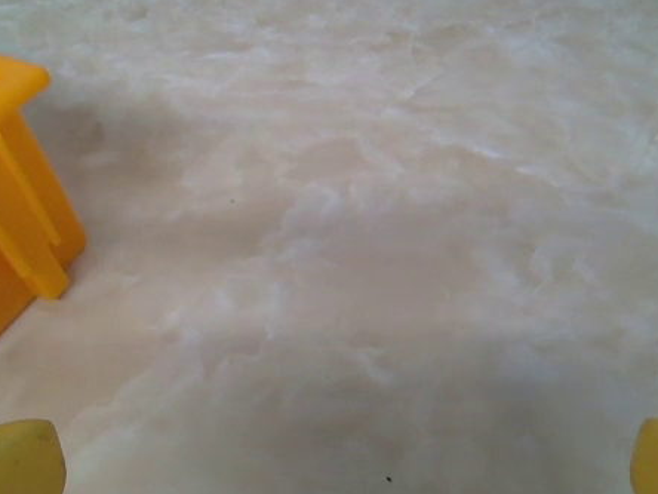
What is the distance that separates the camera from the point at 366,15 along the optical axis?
341mm

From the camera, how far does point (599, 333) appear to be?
0.201 metres

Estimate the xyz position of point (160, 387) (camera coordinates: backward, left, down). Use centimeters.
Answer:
(-19.4, 5.5, 4.6)

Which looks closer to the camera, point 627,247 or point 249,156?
point 627,247

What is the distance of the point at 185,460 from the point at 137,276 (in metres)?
0.076

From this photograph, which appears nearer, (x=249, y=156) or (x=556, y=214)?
(x=556, y=214)

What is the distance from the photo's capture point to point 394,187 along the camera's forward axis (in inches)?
9.83

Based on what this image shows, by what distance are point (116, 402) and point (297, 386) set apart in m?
0.058

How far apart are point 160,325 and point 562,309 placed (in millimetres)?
144

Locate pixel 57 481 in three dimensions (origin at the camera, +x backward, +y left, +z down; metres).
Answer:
(-0.095, 0.043, 0.037)

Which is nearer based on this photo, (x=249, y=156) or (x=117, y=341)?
(x=117, y=341)

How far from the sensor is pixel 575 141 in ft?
0.871

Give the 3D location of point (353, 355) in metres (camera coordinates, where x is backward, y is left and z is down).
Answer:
(-0.199, -0.008, 0.037)

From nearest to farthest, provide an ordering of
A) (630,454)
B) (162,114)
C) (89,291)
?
(630,454)
(89,291)
(162,114)

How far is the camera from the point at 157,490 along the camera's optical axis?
0.173 meters

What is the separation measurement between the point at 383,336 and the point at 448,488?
0.177 ft

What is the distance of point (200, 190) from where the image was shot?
252mm

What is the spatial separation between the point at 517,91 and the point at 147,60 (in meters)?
0.198

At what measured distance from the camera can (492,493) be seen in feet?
0.554

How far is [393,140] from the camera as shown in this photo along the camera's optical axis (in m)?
0.269

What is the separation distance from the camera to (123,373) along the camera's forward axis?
0.648 feet

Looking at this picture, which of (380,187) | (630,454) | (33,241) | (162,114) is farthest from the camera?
(162,114)

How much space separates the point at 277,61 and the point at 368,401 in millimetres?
199
